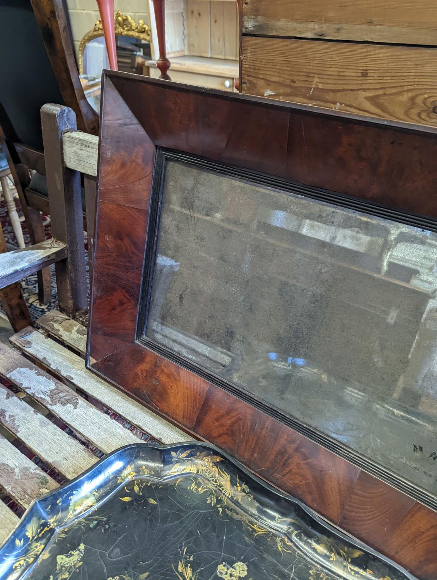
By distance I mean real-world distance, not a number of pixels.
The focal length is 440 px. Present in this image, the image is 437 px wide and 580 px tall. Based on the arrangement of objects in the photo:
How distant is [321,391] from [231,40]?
2.31 meters

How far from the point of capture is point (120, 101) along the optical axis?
2.40ft

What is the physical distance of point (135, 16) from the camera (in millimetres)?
2592

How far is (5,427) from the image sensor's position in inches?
34.0

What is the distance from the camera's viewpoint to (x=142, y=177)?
76 cm

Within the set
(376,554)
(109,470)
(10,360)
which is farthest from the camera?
(10,360)

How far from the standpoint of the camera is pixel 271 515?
0.65 m

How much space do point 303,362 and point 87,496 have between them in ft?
1.29

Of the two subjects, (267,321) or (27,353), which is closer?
(267,321)

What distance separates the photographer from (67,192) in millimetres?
1007

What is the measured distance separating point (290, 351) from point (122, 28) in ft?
8.59

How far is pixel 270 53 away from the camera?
0.74 meters

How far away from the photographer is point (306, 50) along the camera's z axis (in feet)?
2.32

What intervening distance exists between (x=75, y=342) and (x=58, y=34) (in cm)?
86

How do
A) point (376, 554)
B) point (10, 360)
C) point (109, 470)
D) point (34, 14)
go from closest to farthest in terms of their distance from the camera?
1. point (376, 554)
2. point (109, 470)
3. point (10, 360)
4. point (34, 14)

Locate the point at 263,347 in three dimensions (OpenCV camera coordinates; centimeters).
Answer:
(7, 9, 69)

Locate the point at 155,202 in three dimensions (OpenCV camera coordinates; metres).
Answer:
(-0.11, -0.15, 0.77)

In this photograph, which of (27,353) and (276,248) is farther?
(27,353)

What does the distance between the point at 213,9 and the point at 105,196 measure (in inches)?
81.6

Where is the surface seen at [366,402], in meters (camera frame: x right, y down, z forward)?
(0.20, 0.16, 0.61)

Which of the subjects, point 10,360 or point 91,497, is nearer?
point 91,497

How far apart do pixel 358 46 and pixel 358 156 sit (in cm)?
24

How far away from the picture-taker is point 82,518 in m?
0.66
